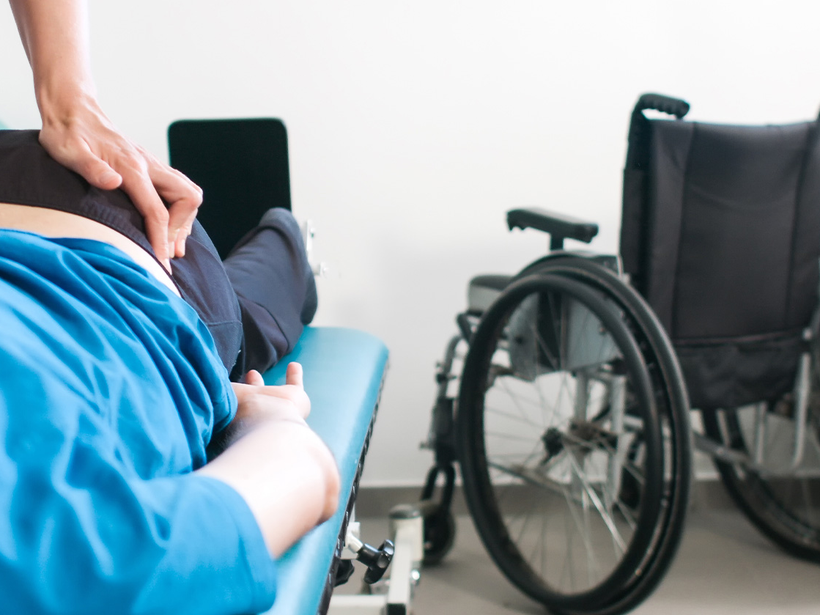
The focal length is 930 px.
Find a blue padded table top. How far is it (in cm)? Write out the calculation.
Location: (342, 431)
Edge pixels: (303, 613), (347, 328)
Span in the image = √((347 − 303)² + (613 − 328)²) = 288 px
Physical span ≈ 35.2 cm
Depth = focal length × physical span ÷ span in the image = 930 × 35.2 ÷ 288 = 113.7 cm
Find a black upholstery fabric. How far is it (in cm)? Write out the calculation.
Location: (727, 248)
Edge pixels: (714, 124), (742, 401)
Span in the image = √((742 − 714)² + (401 − 124)²) = 278 px
Physical span ≈ 50.0 cm
Depth = focal length × physical span ÷ span in the image = 930 × 50.0 ÷ 278 = 167.3 cm
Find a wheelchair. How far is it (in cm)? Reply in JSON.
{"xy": [683, 359], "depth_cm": 165.9}
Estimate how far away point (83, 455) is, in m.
0.66
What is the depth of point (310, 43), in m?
2.06
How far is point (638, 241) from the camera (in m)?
1.67
